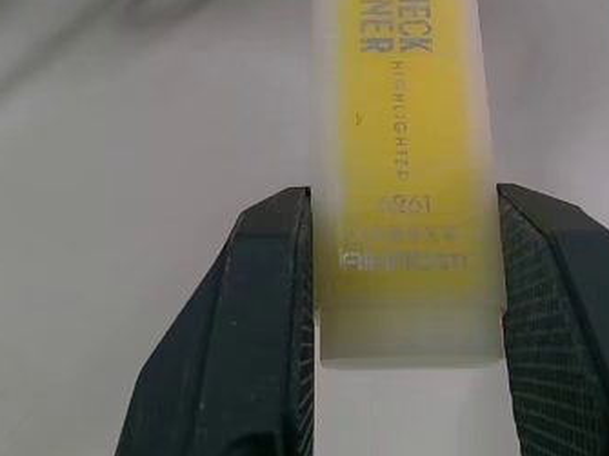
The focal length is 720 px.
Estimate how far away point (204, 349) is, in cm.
6.6
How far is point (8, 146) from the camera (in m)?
0.21
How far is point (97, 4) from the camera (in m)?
0.23
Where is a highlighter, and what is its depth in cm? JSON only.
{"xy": [408, 266], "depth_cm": 8.9}
